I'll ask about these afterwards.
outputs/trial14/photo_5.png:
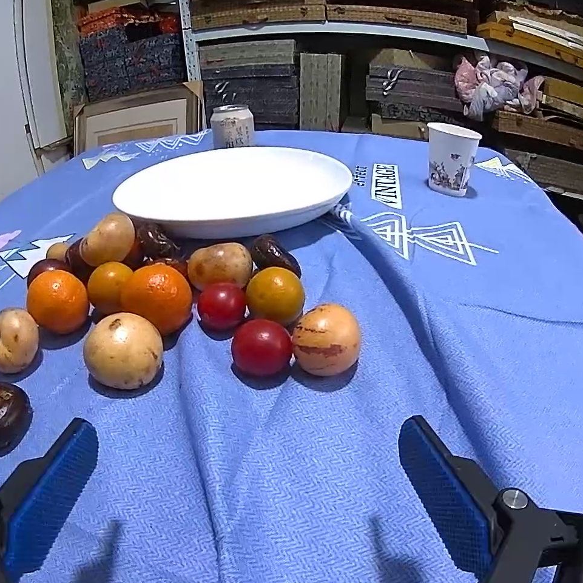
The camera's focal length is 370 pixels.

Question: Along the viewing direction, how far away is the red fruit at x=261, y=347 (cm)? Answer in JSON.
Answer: {"result_cm": 19.4}

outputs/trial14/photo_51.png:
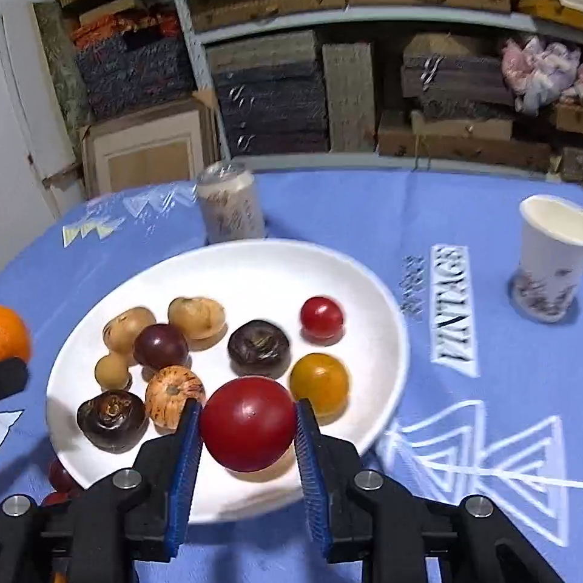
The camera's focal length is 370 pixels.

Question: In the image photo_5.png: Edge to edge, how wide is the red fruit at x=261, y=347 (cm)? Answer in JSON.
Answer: {"result_cm": 3.3}

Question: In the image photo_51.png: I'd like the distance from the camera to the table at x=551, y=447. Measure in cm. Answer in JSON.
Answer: {"result_cm": 16.2}

